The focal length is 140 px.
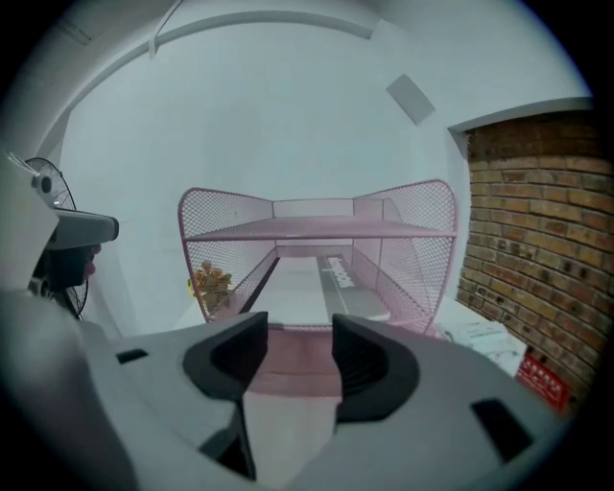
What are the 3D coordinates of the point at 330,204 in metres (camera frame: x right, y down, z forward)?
(0.073, -0.110, 0.378)

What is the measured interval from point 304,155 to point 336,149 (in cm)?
12.3

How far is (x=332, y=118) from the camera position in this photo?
0.44 meters

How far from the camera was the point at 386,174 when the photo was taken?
0.52m

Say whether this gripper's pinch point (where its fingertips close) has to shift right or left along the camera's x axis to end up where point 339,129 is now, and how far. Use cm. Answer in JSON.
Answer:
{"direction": "right", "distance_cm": 14.1}

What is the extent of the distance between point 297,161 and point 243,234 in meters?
0.45

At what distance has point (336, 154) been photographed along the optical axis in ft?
1.55

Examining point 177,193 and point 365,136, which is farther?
point 365,136

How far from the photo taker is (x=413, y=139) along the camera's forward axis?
49.6cm

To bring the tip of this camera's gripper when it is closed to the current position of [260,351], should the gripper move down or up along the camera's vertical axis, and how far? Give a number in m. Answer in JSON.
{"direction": "down", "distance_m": 0.019}

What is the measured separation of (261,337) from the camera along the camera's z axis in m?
0.09

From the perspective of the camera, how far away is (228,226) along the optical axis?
18.2 cm

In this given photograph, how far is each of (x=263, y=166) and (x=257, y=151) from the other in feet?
0.18

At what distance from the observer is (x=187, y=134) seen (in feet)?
1.21

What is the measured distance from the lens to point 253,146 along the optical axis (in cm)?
42.5

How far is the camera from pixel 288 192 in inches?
18.84

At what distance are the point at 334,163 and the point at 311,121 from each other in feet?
0.59

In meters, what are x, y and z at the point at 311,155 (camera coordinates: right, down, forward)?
(0.028, -0.315, 0.461)

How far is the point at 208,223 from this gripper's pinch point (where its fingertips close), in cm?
12.8

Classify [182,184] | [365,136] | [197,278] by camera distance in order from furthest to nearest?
[365,136] → [182,184] → [197,278]

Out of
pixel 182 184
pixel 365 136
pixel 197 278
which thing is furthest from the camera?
pixel 365 136

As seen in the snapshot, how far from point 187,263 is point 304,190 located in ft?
1.46

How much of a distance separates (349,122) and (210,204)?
1.969 feet

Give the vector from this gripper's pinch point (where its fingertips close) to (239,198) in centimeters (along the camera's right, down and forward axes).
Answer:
(-9.2, -12.5, 10.1)

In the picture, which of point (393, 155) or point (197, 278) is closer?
point (197, 278)

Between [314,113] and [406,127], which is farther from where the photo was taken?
[406,127]

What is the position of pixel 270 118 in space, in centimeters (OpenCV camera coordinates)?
(-11.7, -44.8, 40.8)
